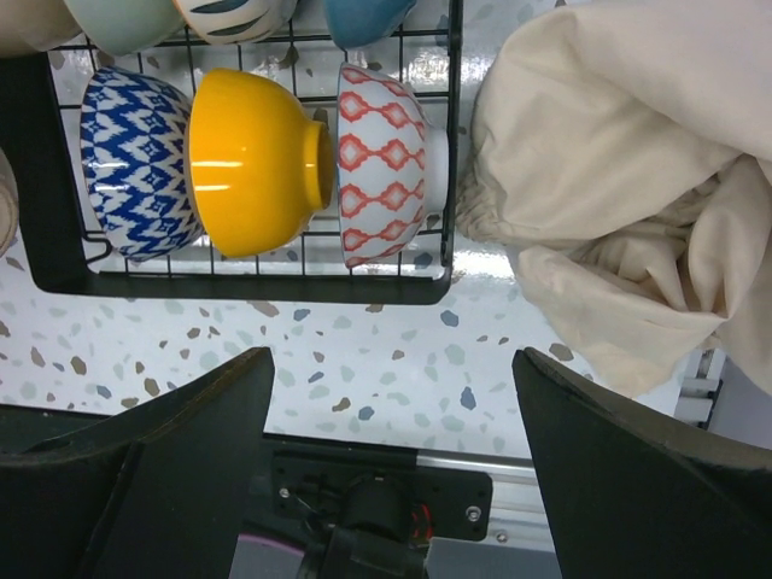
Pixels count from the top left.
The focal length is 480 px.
depth reading for the cream cloth at <623, 123>: 260 mm.
depth reading for the reddish patterned bowl at <392, 153>: 232 mm.
depth reading for the blue-white patterned bowl at <135, 115>: 248 mm.
depth reading for the orange-yellow bowl at <261, 157>: 244 mm.
the reddish patterned bowl at <392, 153> max extent: 92 mm.
